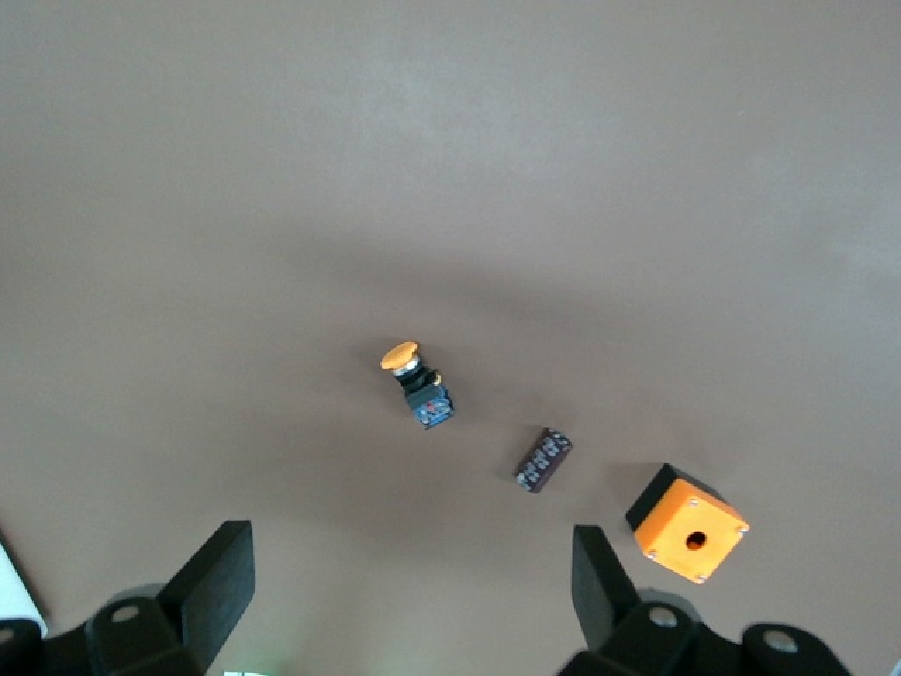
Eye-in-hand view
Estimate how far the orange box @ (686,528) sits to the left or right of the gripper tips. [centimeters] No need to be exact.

Roughly 24 cm right.

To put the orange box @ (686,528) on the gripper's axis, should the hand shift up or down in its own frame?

Shift down.

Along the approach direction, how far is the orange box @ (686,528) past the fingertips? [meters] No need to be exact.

The orange box @ (686,528) is 0.34 m ahead.

